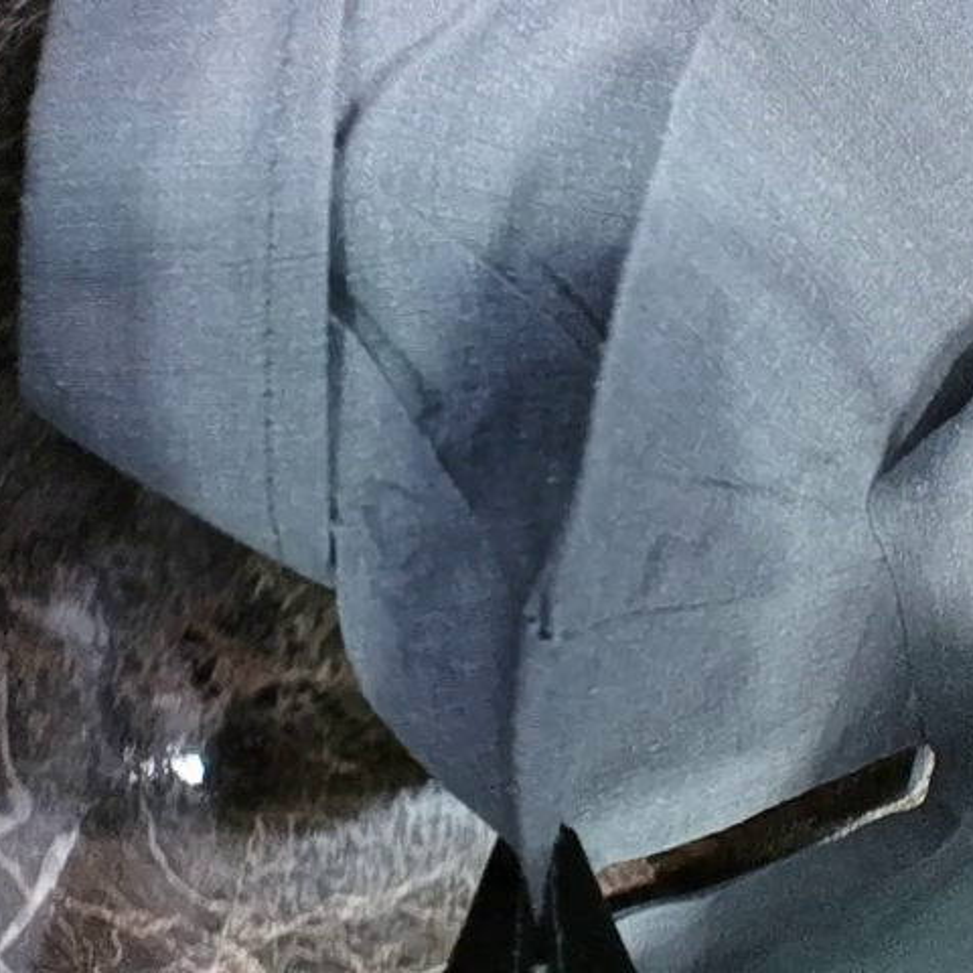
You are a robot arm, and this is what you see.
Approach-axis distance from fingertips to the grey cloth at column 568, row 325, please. approx. 3.2 cm
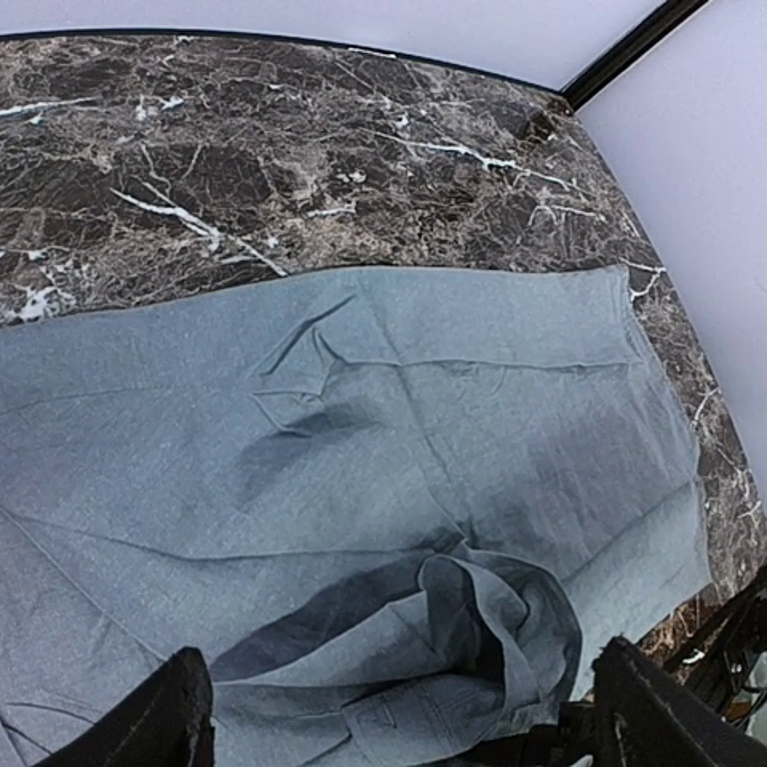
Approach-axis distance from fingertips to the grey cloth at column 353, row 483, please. approx. 20.1 cm
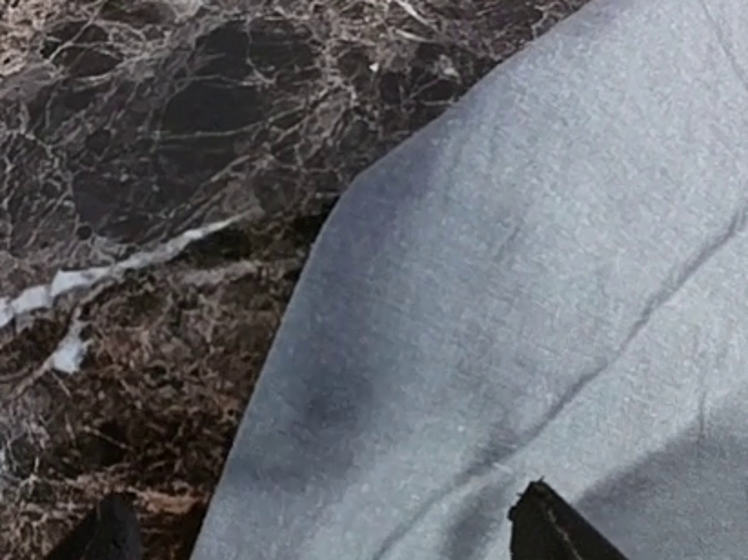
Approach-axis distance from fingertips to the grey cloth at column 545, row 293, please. approx. 5.9 cm
